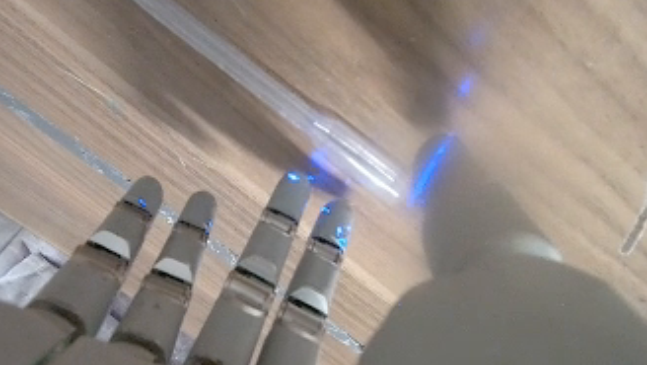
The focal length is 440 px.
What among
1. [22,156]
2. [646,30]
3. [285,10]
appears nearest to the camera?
[646,30]

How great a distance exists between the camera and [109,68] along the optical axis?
192 mm

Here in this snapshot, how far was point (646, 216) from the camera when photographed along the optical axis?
0.158m

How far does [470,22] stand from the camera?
0.132m

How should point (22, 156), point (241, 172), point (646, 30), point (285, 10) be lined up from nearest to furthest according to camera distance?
point (646, 30) → point (285, 10) → point (241, 172) → point (22, 156)

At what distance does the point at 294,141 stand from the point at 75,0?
99 mm

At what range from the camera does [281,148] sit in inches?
7.56

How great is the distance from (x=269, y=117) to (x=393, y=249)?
8.4 cm

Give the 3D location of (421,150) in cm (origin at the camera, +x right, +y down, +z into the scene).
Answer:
(3.2, -0.9, 16.8)

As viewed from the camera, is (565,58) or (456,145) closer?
(565,58)

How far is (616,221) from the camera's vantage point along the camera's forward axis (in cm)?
16.3

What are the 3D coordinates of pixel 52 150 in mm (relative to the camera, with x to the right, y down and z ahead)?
(-180, -21, 272)

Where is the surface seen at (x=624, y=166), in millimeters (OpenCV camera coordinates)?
(83, -2, 147)

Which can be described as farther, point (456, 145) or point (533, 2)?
point (456, 145)

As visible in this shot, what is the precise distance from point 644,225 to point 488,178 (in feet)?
0.155

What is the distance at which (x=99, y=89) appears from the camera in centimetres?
20.6

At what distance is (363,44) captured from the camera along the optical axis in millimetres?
145

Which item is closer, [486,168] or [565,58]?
[565,58]

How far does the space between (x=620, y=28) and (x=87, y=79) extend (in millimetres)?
197

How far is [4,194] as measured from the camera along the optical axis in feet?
1.219

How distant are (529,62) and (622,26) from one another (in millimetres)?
19

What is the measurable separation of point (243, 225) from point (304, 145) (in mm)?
85

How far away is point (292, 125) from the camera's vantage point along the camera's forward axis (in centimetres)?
17.9
